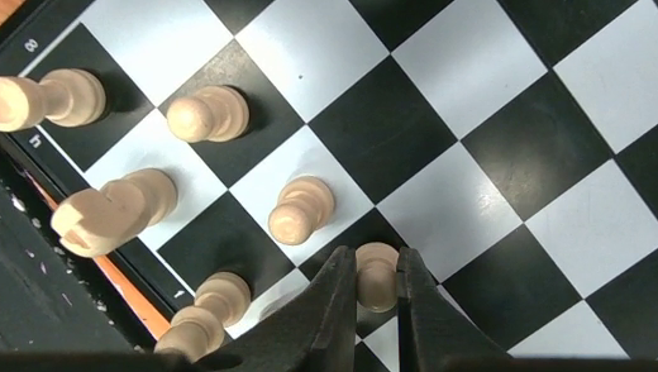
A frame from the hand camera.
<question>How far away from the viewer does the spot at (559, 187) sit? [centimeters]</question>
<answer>15.2 centimeters</answer>
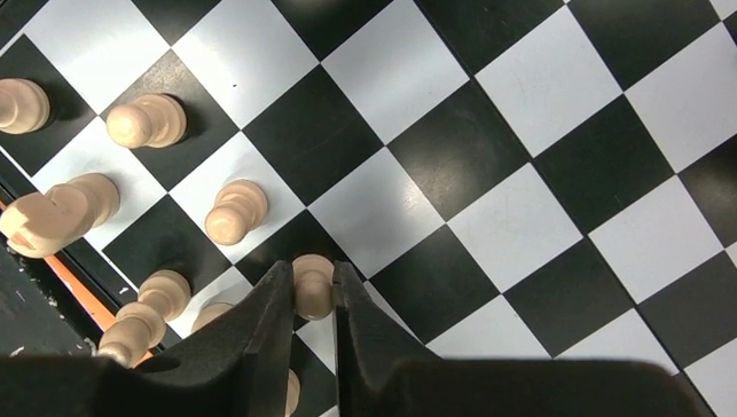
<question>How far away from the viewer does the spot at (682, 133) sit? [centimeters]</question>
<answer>15.4 centimeters</answer>
